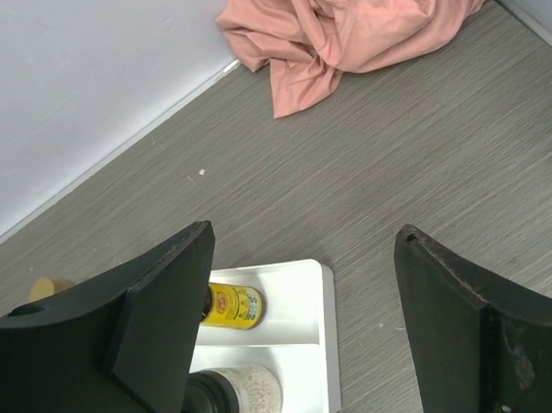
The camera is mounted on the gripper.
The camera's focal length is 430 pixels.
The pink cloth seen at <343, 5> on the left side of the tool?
No.
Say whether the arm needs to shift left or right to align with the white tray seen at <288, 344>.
left
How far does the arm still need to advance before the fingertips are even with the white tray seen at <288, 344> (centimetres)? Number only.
5.5
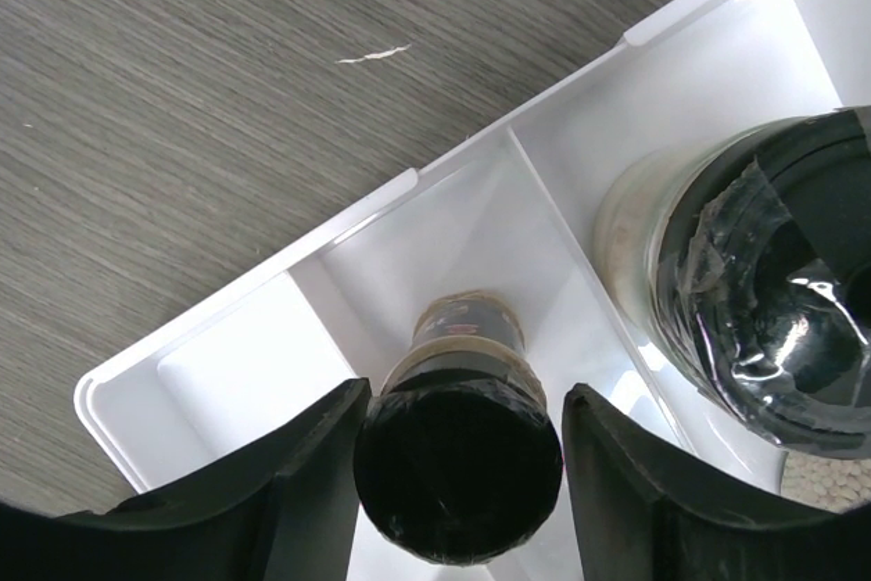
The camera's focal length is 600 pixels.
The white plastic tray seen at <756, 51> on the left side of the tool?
No.
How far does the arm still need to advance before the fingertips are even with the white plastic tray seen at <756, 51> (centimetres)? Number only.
11.1
